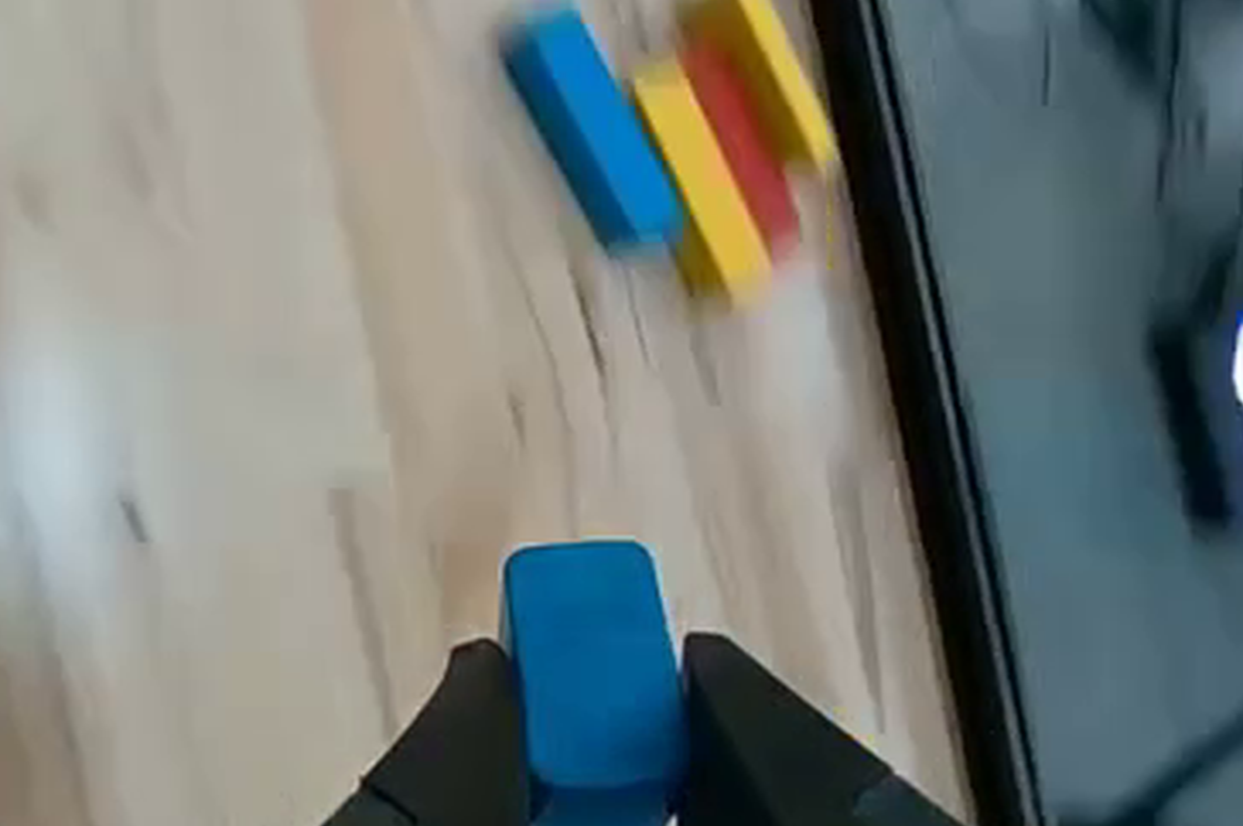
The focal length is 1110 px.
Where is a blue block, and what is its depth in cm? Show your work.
Location: (599, 145)
Edges: (528, 16), (653, 243)
Size in pixels = sqrt((653 - 528)**2 + (243 - 16)**2) = 259 px
Actual size ~ 7.8 cm
Distance = focal length * actual size / size in pixels = 1110 * 7.8 / 259 = 33.4 cm
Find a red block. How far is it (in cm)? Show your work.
Location: (722, 93)
Edges: (698, 41), (788, 244)
Size in pixels = sqrt((788 - 698)**2 + (244 - 41)**2) = 222 px
Actual size ~ 7.6 cm
Distance = focal length * actual size / size in pixels = 1110 * 7.6 / 222 = 38.0 cm
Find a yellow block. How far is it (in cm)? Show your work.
Location: (722, 247)
Edges: (640, 72), (736, 287)
Size in pixels = sqrt((736 - 640)**2 + (287 - 72)**2) = 235 px
Actual size ~ 7.6 cm
Distance = focal length * actual size / size in pixels = 1110 * 7.6 / 235 = 35.9 cm
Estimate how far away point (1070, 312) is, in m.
0.544
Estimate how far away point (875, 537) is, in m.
0.424
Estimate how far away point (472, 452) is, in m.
0.320
